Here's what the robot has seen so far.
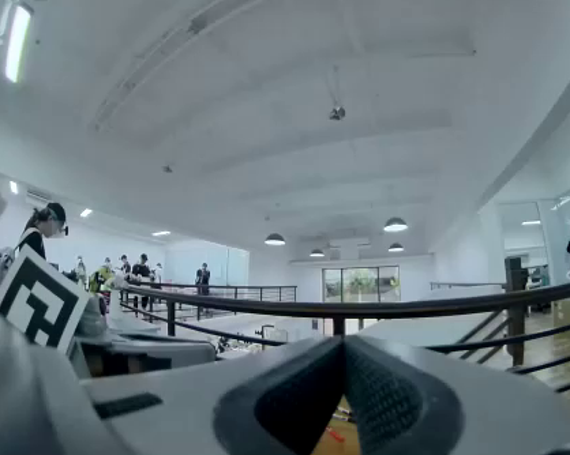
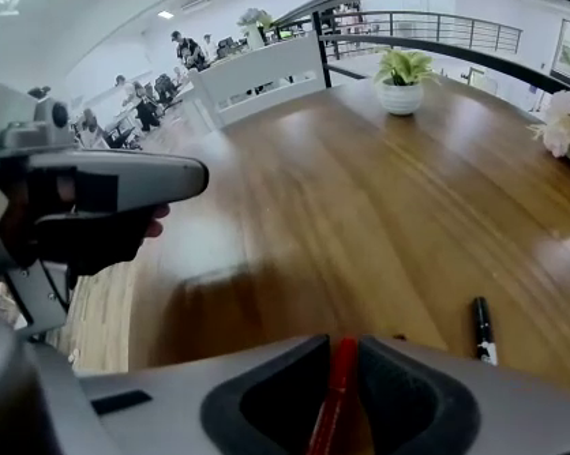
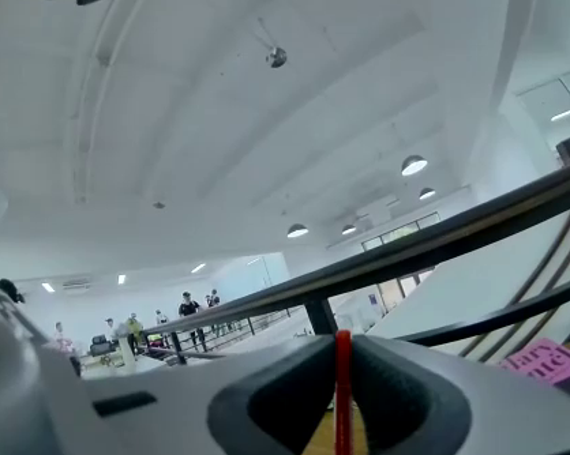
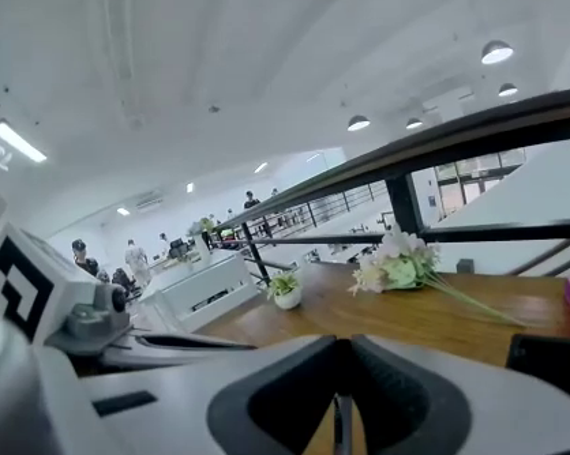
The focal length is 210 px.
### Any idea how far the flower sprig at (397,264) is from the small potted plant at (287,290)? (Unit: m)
0.25

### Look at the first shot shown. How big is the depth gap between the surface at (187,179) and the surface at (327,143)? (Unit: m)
1.05

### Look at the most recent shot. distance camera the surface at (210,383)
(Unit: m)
0.06

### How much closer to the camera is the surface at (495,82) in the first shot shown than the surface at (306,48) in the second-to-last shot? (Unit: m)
1.11

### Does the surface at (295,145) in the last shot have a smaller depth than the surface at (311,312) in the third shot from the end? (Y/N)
N

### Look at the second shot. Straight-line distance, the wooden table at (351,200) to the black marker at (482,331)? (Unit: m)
0.13

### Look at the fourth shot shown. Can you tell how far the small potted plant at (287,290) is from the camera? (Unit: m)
0.46

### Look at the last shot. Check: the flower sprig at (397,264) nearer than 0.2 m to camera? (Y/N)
N

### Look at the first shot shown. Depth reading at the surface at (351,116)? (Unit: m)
2.92

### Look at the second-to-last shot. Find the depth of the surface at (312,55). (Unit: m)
2.27

